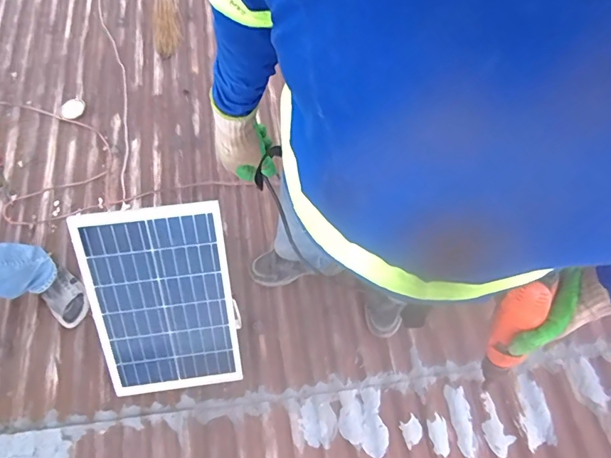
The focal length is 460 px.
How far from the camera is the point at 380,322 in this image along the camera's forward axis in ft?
4.498

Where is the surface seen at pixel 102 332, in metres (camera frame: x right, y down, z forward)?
(-0.547, 0.278, 1.195)

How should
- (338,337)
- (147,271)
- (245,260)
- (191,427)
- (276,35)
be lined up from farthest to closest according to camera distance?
1. (245,260)
2. (338,337)
3. (191,427)
4. (147,271)
5. (276,35)

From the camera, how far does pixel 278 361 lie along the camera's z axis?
4.488 ft

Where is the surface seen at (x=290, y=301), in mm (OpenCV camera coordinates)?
(-49, 231, 1441)

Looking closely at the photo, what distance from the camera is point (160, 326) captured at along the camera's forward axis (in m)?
1.214

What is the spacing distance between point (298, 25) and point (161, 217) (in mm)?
912

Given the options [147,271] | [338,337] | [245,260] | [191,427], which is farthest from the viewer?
[245,260]

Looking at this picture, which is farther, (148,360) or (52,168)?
(52,168)

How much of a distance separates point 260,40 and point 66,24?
2045 millimetres

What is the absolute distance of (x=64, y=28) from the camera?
2079mm

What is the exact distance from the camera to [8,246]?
1.249m

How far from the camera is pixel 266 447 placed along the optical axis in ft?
4.109

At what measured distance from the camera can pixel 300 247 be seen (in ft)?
2.728

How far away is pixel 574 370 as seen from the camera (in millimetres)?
1374

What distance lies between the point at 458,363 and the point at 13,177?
168.4 cm

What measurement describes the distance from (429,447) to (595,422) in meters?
0.485

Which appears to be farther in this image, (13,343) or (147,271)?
(13,343)

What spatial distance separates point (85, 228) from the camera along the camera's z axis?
1078mm

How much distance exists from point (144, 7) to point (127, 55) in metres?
0.334

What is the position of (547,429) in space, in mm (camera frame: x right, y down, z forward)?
(681, 566, 1289)

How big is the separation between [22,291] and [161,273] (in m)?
0.473
